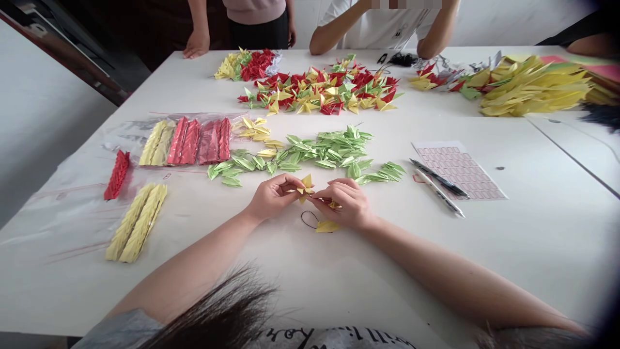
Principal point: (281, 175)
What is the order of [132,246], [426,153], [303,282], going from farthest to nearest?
[426,153] > [132,246] > [303,282]

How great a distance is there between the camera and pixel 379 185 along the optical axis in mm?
337

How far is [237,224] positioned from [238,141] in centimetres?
27.6

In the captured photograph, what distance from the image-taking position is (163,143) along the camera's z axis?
0.376 m

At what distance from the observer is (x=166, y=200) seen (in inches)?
12.94

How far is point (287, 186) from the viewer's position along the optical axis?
0.953 feet

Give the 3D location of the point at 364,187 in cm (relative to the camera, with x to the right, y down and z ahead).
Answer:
(18.6, 3.6, 34.1)

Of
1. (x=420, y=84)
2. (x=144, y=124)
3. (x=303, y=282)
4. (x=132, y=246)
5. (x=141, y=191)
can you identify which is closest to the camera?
(x=303, y=282)

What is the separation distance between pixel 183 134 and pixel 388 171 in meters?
0.495

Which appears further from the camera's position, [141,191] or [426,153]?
[426,153]

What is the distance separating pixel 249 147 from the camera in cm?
37.2

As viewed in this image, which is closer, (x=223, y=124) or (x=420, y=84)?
(x=223, y=124)

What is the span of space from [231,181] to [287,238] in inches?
7.35

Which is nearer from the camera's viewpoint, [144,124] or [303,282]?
[303,282]

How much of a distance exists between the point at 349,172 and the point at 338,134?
0.122 metres

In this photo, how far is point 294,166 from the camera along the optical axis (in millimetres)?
324

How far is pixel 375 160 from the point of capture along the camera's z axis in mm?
359

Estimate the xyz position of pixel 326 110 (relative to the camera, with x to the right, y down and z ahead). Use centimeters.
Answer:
(13.6, -25.6, 45.8)

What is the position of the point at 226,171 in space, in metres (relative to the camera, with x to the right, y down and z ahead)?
(-0.124, -0.012, 0.350)

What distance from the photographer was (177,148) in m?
0.362

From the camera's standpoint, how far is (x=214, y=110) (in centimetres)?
46.8

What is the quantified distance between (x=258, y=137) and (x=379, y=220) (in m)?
0.348

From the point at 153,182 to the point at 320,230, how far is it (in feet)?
1.230
